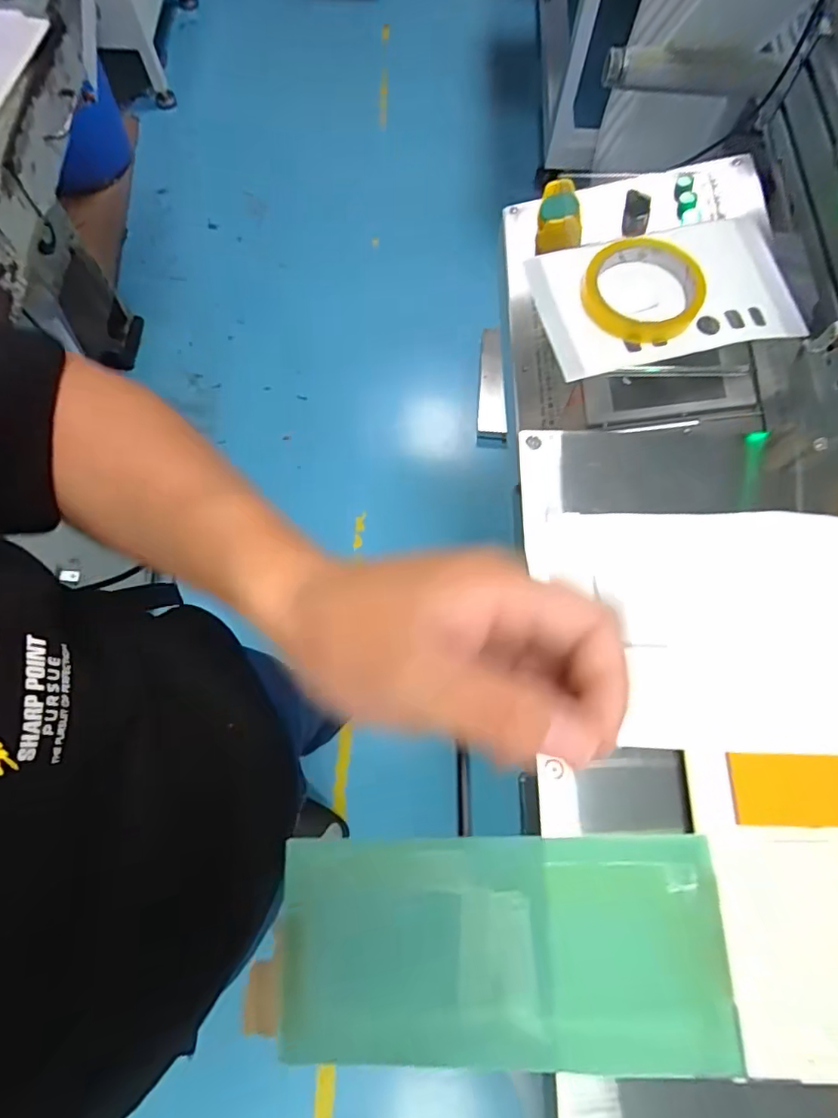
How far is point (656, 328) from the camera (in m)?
0.433
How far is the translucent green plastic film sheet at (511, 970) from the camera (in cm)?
24.5
